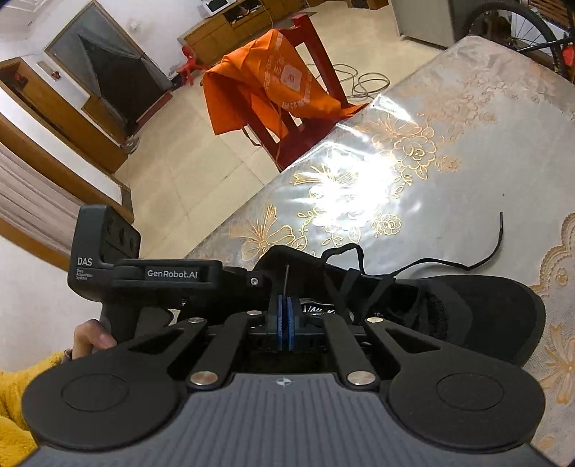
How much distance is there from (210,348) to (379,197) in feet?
0.917

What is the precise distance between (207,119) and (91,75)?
88.64 inches

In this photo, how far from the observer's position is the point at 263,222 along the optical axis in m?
0.361

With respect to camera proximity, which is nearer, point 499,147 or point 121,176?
point 499,147

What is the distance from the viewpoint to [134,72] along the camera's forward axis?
2694 mm

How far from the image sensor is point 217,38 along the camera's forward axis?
262.6cm

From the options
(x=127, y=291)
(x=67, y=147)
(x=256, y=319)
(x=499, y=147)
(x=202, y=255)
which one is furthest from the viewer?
(x=67, y=147)

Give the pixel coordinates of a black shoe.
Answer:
[467, 305]

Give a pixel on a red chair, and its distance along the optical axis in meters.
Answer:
(306, 123), 0.882 meters

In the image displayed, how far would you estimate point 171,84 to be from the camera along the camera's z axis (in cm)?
306.4

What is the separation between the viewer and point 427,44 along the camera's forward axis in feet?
4.812

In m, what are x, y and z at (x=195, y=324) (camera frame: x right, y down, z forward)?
(-0.031, 0.030, 0.083)

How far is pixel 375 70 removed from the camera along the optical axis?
1.551 meters

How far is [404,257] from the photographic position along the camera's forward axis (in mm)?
259

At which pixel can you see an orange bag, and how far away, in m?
(273,83), 0.676 m

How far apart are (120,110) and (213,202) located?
9.311 ft

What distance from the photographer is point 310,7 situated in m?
2.784

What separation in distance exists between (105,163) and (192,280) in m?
3.238

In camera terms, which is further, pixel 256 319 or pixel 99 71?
pixel 99 71

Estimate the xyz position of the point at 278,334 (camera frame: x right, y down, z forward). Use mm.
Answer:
(-3, 35, 90)
